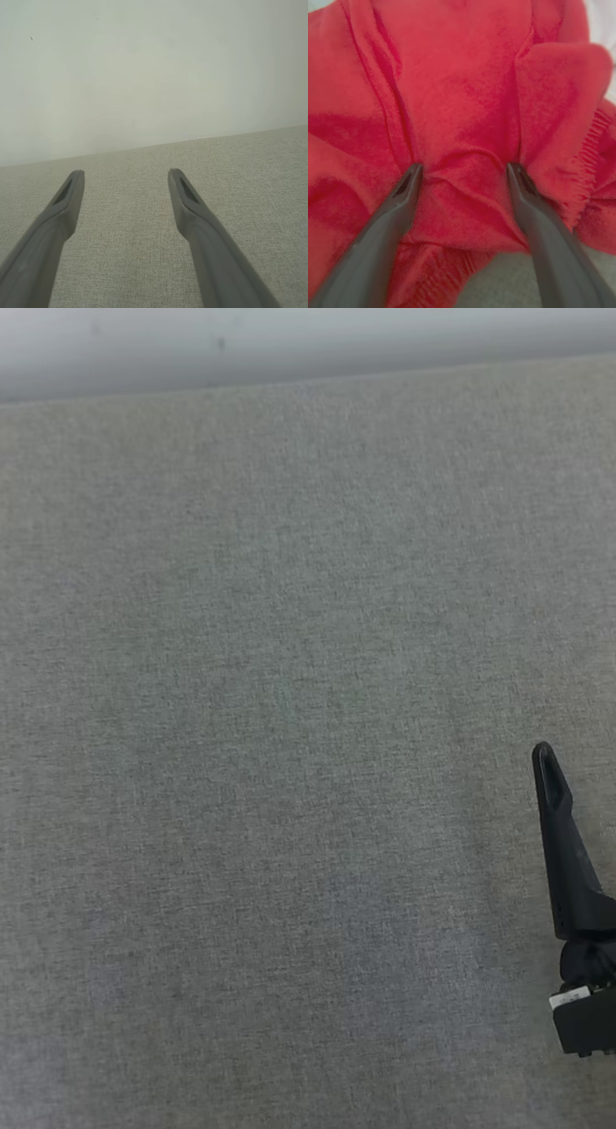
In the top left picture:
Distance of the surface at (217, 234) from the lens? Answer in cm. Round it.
7 cm.
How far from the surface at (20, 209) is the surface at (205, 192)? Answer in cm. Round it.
25 cm.
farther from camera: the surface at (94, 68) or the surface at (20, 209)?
The surface at (94, 68).
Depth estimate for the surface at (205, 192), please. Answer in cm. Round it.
24 cm.
